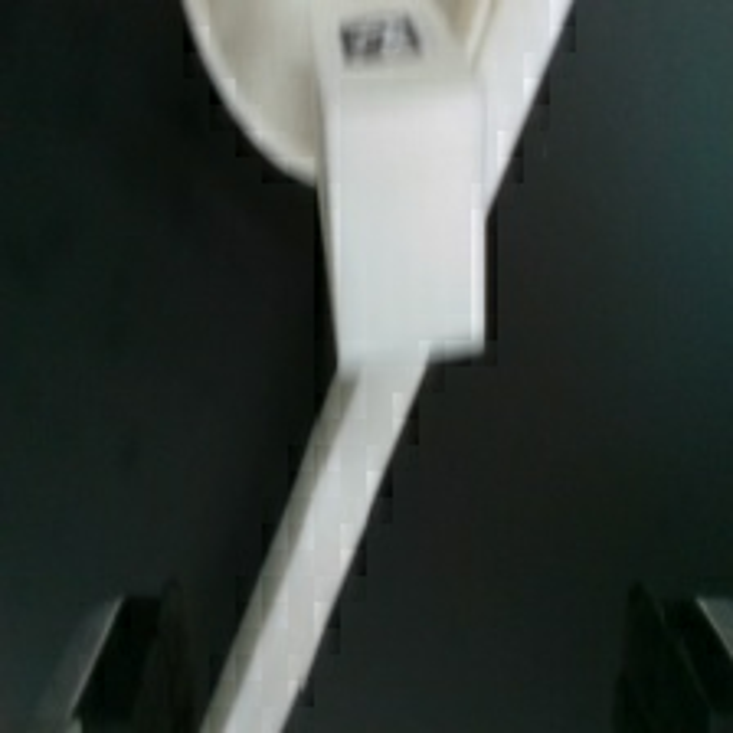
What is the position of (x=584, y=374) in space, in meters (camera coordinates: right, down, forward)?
(0.099, 0.004, 0.242)

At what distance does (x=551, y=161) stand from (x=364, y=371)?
9.6cm

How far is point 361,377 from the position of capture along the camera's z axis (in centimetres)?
19.4

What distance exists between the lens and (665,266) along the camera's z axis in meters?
0.238

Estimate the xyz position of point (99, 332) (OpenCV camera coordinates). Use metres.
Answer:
(-0.106, -0.006, 0.203)

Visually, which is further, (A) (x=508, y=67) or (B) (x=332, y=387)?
(B) (x=332, y=387)

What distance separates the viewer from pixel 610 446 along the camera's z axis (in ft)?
0.827

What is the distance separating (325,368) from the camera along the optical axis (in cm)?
22.0

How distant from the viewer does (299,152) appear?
6.99 inches

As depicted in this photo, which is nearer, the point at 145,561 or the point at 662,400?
the point at 145,561

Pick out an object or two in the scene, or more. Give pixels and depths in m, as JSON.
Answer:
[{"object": "slanted strip", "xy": [328, 525], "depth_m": 0.203}]

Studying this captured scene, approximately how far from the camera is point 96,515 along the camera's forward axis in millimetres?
216

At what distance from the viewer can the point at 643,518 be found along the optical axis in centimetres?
26.4

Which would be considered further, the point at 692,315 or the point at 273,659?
the point at 692,315

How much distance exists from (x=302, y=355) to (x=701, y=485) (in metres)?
0.208

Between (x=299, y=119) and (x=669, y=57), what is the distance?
0.515 feet

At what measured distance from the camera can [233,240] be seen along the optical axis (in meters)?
0.204

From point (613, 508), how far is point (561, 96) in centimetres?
12.1
